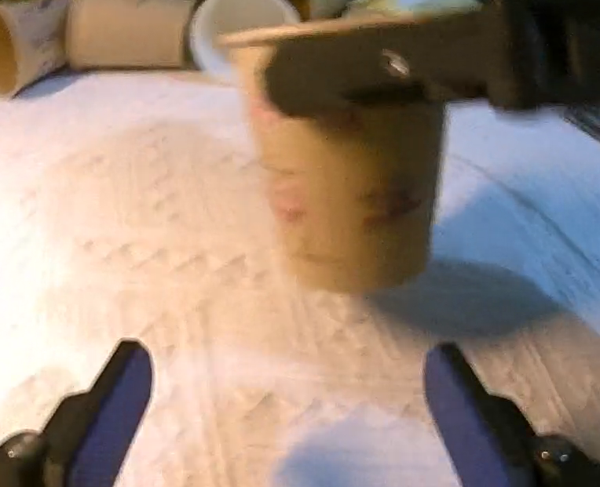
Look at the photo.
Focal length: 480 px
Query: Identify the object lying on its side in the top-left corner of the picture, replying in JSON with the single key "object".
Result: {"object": "paper cup"}
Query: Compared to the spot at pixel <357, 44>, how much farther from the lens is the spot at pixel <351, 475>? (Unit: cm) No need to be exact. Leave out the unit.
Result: 5
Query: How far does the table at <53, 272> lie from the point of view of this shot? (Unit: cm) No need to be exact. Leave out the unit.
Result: 19
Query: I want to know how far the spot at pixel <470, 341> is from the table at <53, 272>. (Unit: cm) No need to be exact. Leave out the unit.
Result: 19
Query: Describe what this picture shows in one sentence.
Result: A blurry view from a gripper, with its two dark fingers at the bottom, shows a brown paper cup with reddish markings above a pale patterned cloth, a black mechanical arm reaching across it from the right, and more cups in the background.
